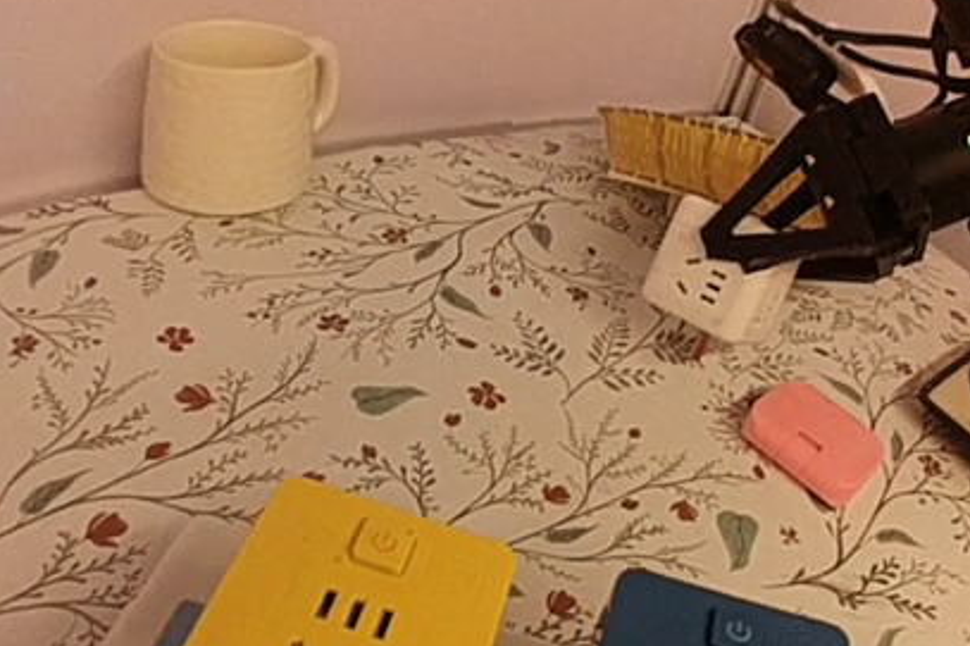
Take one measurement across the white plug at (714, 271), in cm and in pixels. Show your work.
True size ~ 7.1 cm
Edges: (660, 244), (784, 306)
Size in the image = sqrt((784 - 660)**2 + (306 - 244)**2) = 139 px
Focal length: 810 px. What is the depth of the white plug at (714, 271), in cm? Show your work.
Distance = focal length * true size / size in the image = 810 * 7.1 / 139 = 41.4 cm
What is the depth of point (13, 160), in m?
0.380
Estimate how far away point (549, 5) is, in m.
0.585
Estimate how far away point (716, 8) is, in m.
0.718
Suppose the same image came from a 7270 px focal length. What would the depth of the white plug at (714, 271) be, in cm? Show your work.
Distance = focal length * true size / size in the image = 7270 * 7.1 / 139 = 371.3 cm
